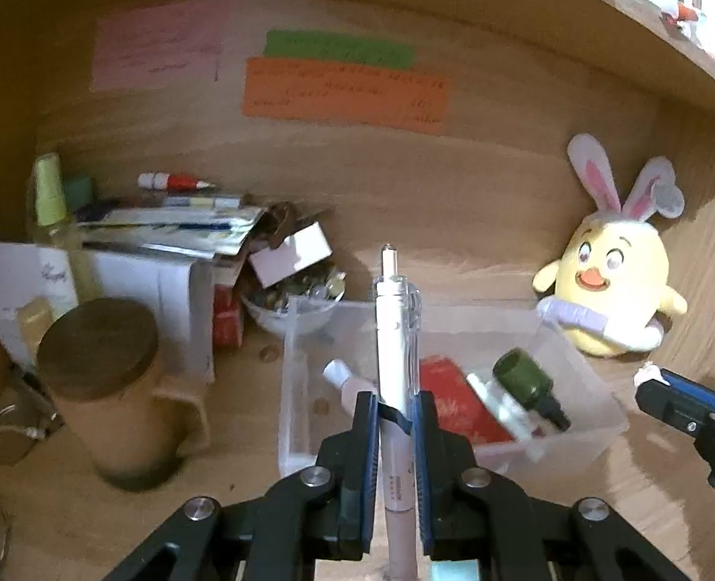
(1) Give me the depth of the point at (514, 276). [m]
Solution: About 0.500 m.
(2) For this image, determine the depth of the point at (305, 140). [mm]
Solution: About 370 mm.
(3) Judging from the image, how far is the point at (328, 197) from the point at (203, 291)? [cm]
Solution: About 17.9 cm.
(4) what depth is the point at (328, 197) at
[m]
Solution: About 0.408 m.
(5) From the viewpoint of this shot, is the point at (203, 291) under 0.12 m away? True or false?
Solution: False.
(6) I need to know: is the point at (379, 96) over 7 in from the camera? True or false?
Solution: True.
